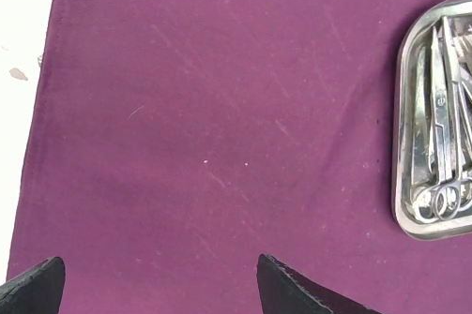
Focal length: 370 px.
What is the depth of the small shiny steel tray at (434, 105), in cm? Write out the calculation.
Physical size ≈ 16.2 cm
Edge pixels: (433, 7), (433, 238)
Size in pixels = 238 − 7 = 231 px
Depth = focal length × physical size ÷ size in pixels = 370 × 16.2 ÷ 231 = 25.9 cm
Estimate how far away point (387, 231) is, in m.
0.275
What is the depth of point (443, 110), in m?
0.250
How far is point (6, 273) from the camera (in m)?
0.252
